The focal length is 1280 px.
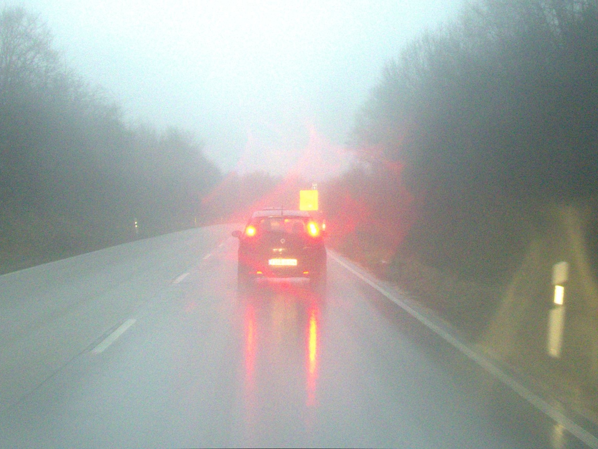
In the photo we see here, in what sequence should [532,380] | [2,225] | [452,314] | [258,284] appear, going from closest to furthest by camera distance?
[532,380]
[452,314]
[258,284]
[2,225]

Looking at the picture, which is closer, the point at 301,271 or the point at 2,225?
the point at 301,271

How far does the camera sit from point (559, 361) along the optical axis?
41.8 feet

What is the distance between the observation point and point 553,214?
42.2 feet

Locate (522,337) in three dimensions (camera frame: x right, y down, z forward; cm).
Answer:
(266, 133, 1529)

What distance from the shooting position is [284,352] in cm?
2290

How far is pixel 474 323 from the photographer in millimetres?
17225

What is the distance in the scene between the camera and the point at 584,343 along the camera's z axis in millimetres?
13383

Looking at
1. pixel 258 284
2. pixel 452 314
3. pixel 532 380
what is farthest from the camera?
pixel 258 284

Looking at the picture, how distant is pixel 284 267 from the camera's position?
2287 cm

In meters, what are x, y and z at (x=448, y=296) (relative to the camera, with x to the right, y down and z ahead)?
(2.42, 1.16, 20.77)

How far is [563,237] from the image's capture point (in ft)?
42.3

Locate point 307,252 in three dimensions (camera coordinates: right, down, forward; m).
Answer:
(0.14, 0.50, 22.88)

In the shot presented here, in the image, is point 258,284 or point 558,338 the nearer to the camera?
point 558,338

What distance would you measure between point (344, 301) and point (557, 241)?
10.1 metres

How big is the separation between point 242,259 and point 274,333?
145 cm

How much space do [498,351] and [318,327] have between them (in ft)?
30.7

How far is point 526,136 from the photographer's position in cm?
4226

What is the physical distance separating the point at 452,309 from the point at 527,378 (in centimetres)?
707

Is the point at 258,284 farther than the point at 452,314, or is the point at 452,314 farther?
the point at 258,284

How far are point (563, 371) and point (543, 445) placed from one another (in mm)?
798

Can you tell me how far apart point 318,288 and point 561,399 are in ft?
40.8

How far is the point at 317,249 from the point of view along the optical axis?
23.0 meters
